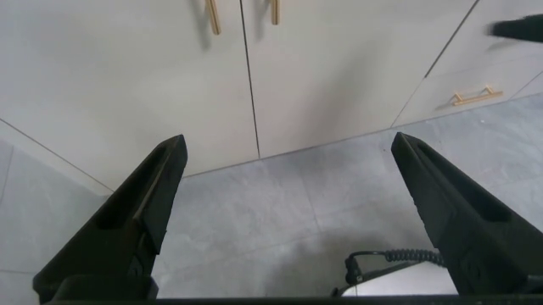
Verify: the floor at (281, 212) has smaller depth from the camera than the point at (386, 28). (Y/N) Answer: N
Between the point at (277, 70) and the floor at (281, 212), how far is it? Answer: around 462 millimetres
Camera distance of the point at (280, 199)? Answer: around 848 millimetres
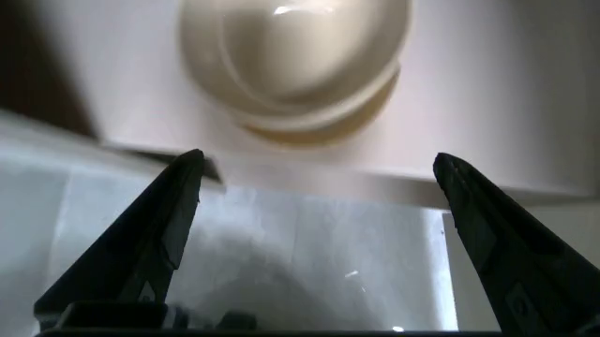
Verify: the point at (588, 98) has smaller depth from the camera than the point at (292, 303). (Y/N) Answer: Y
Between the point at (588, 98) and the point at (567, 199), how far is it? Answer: around 74 millimetres
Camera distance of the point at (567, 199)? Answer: around 217 millimetres
